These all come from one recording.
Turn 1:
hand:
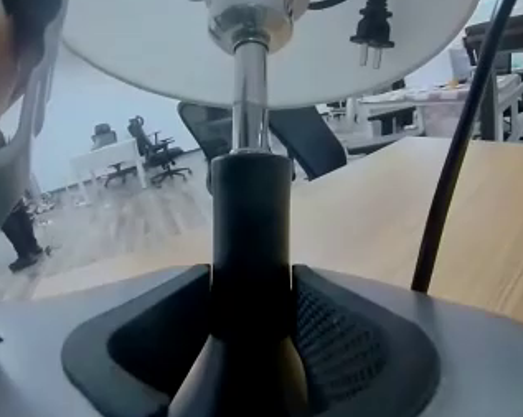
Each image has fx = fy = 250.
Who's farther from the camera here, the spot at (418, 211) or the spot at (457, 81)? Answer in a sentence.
Between the spot at (418, 211) and the spot at (457, 81), the more distant from the lens is the spot at (457, 81).
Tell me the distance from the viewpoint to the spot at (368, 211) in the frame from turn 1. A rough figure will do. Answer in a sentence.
Along the camera's viewing axis, the spot at (368, 211) in the frame from turn 1 is 0.3 metres out.
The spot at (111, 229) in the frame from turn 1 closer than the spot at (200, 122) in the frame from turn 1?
No.
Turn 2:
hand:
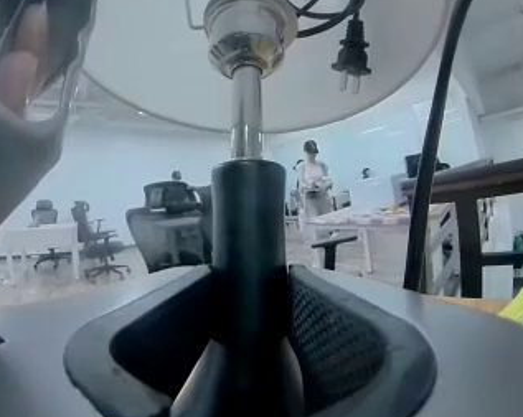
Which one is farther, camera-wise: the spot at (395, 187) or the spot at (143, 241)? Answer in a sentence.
Out of the spot at (395, 187) and the spot at (143, 241), the one further from the camera is the spot at (395, 187).
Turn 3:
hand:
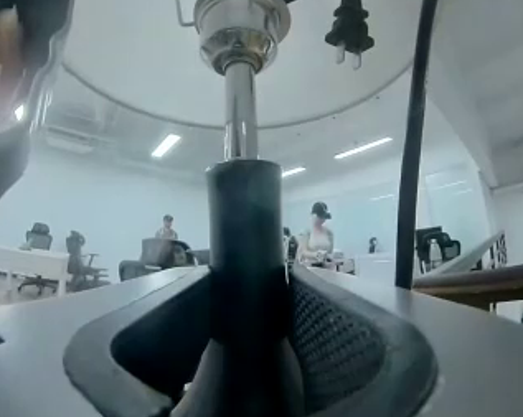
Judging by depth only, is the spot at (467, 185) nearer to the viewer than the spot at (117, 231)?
Yes.
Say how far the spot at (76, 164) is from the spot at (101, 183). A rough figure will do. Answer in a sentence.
The distance of the spot at (76, 164) from the spot at (101, 183) is about 0.7 metres.
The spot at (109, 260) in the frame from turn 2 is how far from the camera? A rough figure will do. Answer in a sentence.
From where the picture was taken, the spot at (109, 260) in the frame from turn 2 is about 3.7 metres away.
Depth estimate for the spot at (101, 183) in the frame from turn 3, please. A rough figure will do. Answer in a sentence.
The picture puts the spot at (101, 183) in the frame from turn 3 at a depth of 4.8 metres.
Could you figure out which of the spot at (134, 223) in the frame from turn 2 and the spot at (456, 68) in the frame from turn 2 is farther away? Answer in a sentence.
Between the spot at (134, 223) in the frame from turn 2 and the spot at (456, 68) in the frame from turn 2, the object deeper in the scene is the spot at (456, 68) in the frame from turn 2.
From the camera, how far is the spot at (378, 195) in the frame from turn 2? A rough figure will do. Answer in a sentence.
The range from the camera to the spot at (378, 195) in the frame from turn 2 is 1.8 metres.
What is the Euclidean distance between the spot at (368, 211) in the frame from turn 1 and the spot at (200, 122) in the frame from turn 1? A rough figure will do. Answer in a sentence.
Measured in 3D, the distance from the spot at (368, 211) in the frame from turn 1 to the spot at (200, 122) in the frame from turn 1 is 1.2 metres.
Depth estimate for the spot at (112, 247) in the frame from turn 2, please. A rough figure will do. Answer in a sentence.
The depth at the spot at (112, 247) in the frame from turn 2 is 3.4 metres.
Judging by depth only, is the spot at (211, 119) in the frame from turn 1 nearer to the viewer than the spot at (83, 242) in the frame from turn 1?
Yes.
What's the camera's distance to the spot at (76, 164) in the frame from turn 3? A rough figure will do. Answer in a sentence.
Along the camera's viewing axis, the spot at (76, 164) in the frame from turn 3 is 4.5 metres out.
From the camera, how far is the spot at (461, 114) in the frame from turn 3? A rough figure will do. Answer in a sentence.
From where the picture was taken, the spot at (461, 114) in the frame from turn 3 is about 1.9 metres away.
